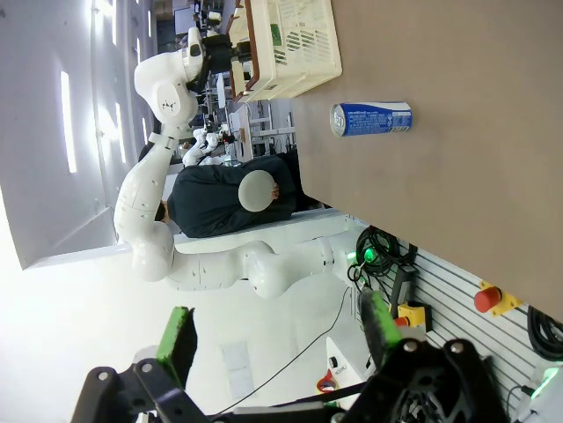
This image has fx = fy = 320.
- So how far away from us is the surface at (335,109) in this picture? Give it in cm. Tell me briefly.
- The distance from the camera to the surface at (335,109) is 47.5 cm.
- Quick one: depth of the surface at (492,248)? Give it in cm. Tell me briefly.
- Along the camera's viewing axis, the surface at (492,248) is 36.8 cm out.
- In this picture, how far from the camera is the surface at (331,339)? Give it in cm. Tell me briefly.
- In camera coordinates, the surface at (331,339) has a depth of 118.1 cm.
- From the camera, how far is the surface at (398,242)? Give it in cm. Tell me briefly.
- Measured from the camera, the surface at (398,242) is 84.1 cm away.
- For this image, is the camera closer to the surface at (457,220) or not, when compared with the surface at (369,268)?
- yes
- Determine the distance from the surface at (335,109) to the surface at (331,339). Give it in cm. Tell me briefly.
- Measured in 3D, the distance from the surface at (335,109) to the surface at (331,339) is 96.4 cm.
